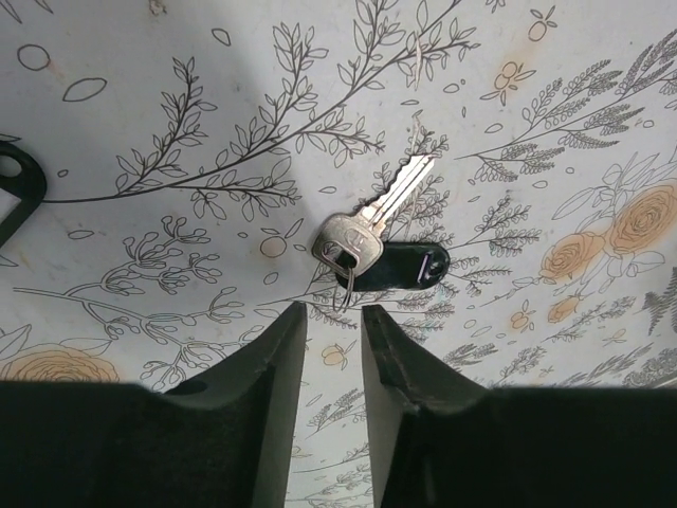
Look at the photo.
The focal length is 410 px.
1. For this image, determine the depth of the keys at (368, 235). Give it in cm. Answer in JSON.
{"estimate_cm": 15.0}
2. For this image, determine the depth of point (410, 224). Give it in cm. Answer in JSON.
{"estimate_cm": 15.5}
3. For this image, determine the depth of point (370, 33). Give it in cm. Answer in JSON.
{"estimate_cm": 11.2}
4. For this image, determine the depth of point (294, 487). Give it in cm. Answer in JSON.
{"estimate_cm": 24.8}
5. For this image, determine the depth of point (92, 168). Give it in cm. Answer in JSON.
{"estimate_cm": 11.2}
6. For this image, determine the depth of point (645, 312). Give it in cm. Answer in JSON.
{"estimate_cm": 24.5}
